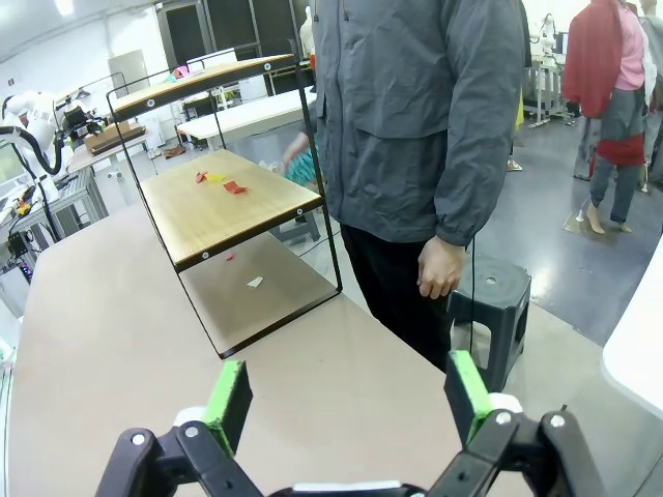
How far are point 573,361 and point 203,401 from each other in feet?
4.462

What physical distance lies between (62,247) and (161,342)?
67.3 cm

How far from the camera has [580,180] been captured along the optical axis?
2.379m

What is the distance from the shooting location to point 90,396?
447 mm

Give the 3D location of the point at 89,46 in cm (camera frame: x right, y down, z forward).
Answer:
(-366.2, -319.3, 411.8)

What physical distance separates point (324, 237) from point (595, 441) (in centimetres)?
197.8

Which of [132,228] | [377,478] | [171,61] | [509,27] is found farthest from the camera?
[171,61]

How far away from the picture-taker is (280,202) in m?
0.479

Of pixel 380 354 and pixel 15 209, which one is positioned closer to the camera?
pixel 380 354

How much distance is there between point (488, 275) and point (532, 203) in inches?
53.70

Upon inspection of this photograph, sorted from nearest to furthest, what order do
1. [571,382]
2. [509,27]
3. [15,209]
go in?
[509,27]
[571,382]
[15,209]

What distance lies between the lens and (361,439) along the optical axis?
360 millimetres

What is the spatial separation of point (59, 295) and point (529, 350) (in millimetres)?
1558

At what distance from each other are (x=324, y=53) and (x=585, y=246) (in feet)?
6.058

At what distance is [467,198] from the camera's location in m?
0.539

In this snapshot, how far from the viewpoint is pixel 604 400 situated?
3.317ft

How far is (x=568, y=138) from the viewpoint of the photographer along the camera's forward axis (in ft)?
10.396

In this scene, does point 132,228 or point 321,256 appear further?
point 321,256

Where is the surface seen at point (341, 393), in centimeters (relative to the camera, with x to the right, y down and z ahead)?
(1.1, 15.9, 41.4)

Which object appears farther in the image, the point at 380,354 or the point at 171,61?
the point at 171,61

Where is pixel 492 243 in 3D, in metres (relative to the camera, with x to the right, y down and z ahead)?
(0.895, -0.075, 1.951)

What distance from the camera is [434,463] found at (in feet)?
1.056

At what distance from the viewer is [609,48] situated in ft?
4.232
